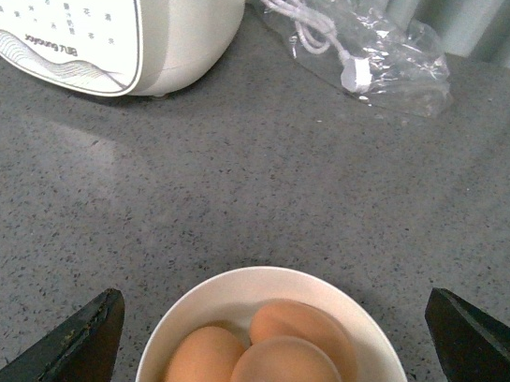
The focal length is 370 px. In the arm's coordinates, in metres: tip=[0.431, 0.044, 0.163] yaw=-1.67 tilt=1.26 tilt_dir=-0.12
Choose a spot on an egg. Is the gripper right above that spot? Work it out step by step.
Egg: at (291, 318)
Going straight down, the gripper lands at: (248, 363)
Gap right in the picture ≈ 0.024 m
Gap up in the picture ≈ 0.034 m
Picture right, in the arm's axes = (cos(yaw), sin(yaw)) = (cos(-1.67), sin(-1.67)) = (-0.099, -0.995)
Picture up, in the arm's axes = (-sin(yaw), cos(yaw)) = (0.995, -0.099)
Move = gap right · picture right + gap up · picture up = 0.024 · (-0.099, -0.995) + 0.034 · (0.995, -0.099) = (0.031, -0.027) m
Goal = tip + move = (0.431, 0.044) + (0.031, -0.027) = (0.462, 0.017) m
Length of the move = √(0.031² + (-0.027)²) = 0.041 m
Lined up (within 0.02 m)? 0.041 ≥ 0.02, so no
